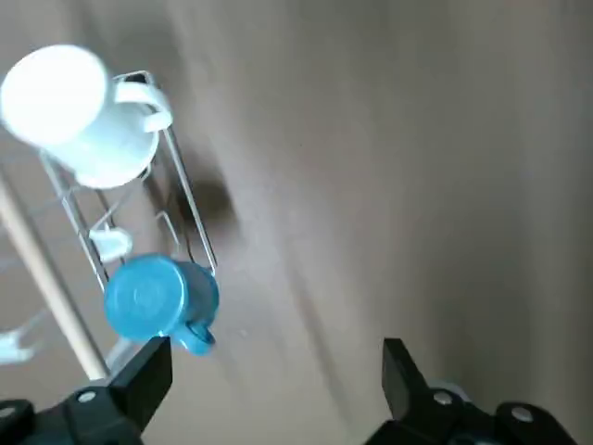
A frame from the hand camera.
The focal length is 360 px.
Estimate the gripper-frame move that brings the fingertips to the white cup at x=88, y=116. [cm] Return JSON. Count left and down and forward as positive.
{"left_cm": 11.7, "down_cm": -10.9, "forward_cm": 6.7}
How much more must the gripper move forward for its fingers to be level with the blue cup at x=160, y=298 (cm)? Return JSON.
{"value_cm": 10.8}
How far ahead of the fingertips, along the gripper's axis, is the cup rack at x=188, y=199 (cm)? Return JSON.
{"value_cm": 24.8}
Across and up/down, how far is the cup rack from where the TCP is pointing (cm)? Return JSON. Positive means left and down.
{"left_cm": 11.7, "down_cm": -5.0}
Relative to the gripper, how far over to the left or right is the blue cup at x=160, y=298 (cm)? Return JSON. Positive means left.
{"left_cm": 9.6}
